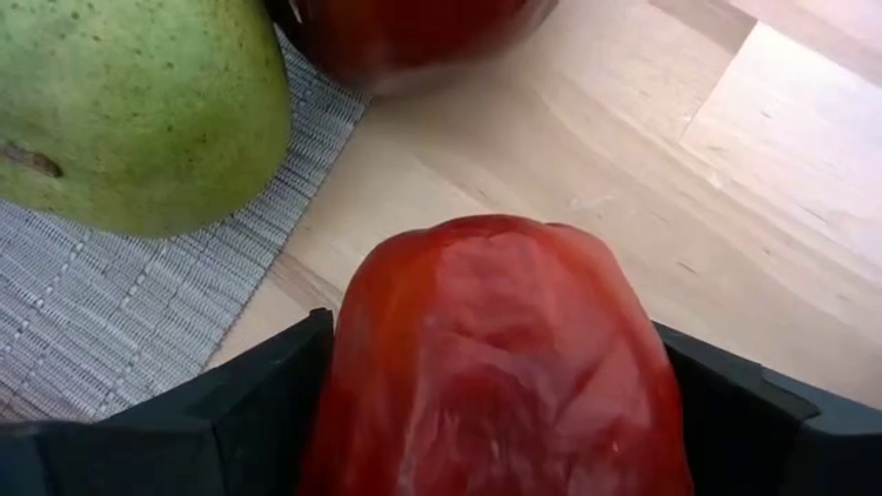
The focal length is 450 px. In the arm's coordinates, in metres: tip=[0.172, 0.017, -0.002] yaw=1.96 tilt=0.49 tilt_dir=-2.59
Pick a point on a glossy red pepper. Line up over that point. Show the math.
Glossy red pepper: at (496, 360)
Spot straight below the gripper: (480, 324)
Gap right in the image ≈ 0.003 m
Gap up in the image ≈ -0.004 m
Image right, in the arm's axes = (cos(yaw), sin(yaw)) = (cos(1.96), sin(1.96)) = (-0.379, 0.925)
Image up, in the arm's axes = (-sin(yaw), cos(yaw)) = (-0.925, -0.379)
Move = gap right × image right + gap up × image up = 0.003 × (-0.379, 0.925) + (-0.004) × (-0.925, -0.379) = (0.003, 0.004) m
Goal = tip + move = (0.172, 0.017) + (0.003, 0.004) = (0.175, 0.021) m
Distance to move = √(0.003² + 0.004²) = 0.005 m
Lined up to begin with (within 0.02 m)? 0.005 < 0.02, so yes
